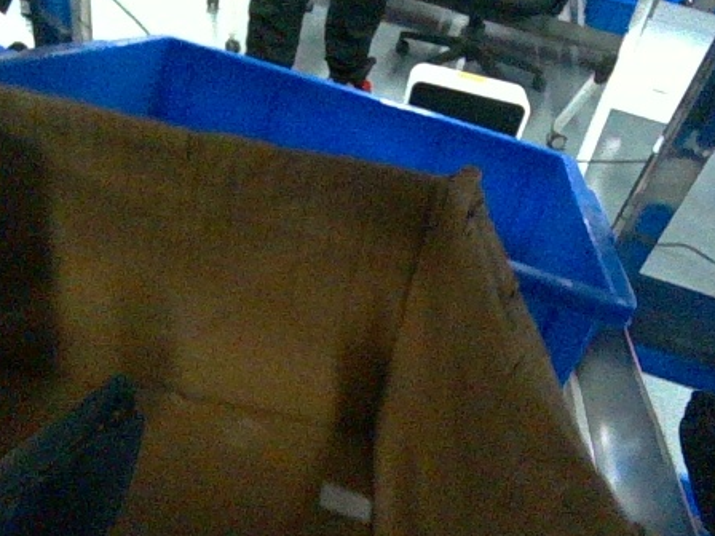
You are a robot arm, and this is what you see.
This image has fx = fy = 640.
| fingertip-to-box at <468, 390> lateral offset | 3.3 centimetres right. |
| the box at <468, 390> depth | 24.1 centimetres. |
